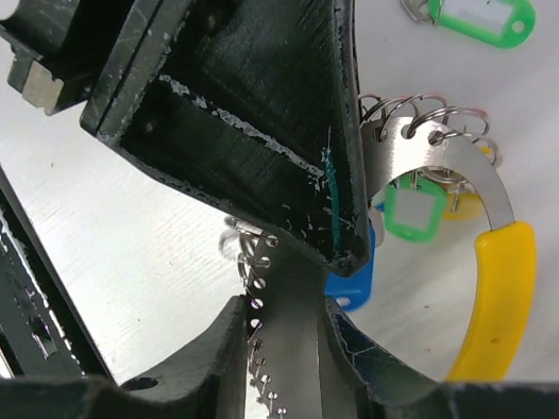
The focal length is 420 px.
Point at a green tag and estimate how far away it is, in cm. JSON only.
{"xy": [504, 23], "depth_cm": 18.6}
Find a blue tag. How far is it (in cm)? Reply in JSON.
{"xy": [350, 291], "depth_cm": 14.4}
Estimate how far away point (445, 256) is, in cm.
19.4
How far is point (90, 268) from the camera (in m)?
0.243
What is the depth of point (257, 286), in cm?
13.9
